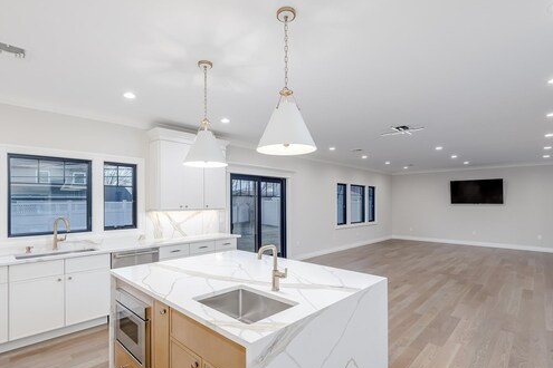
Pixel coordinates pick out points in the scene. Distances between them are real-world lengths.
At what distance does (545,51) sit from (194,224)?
4595mm

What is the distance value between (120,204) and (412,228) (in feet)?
33.3

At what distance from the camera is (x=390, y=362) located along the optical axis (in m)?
2.71

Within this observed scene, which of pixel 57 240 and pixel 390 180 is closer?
pixel 57 240

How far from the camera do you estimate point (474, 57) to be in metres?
2.58

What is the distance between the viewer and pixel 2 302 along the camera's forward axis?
270cm

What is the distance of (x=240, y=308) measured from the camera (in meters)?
2.02

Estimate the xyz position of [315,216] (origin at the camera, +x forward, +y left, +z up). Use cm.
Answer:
(768, -100, -88)

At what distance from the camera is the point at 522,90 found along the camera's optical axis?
3.30m

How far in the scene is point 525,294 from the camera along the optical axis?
186 inches

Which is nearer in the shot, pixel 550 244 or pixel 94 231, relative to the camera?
pixel 94 231

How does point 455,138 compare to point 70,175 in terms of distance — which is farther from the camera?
point 455,138

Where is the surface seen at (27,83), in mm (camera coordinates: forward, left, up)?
(2957, 2507, 1008)

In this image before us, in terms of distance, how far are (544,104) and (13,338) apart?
6387 mm

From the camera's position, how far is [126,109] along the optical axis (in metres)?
3.86

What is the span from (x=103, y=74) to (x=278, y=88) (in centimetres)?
170

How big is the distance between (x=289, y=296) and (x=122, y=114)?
353 centimetres

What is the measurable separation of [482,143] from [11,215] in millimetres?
7731

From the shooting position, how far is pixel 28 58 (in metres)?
2.47

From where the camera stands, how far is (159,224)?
4452mm

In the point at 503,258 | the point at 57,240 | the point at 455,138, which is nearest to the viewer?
the point at 57,240

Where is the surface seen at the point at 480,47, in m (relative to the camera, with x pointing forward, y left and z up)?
(2.42, -1.58, 1.05)

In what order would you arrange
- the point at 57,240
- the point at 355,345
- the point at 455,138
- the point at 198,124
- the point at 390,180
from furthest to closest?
the point at 390,180
the point at 455,138
the point at 198,124
the point at 57,240
the point at 355,345
